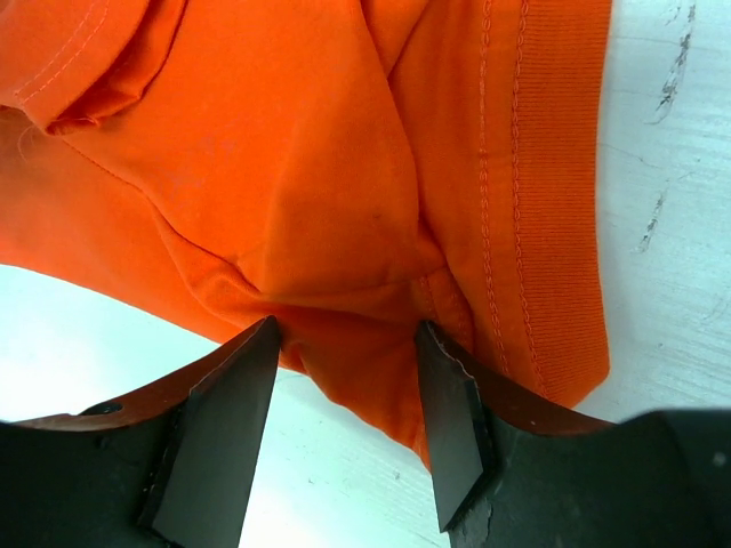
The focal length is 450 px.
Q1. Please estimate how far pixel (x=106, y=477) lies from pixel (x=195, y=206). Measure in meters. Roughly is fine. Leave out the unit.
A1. 0.12

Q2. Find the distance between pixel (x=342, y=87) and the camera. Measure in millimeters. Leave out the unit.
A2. 118

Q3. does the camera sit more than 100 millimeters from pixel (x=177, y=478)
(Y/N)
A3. N

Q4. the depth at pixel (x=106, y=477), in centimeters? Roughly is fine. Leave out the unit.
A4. 5

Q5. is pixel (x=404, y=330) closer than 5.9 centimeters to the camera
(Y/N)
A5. N

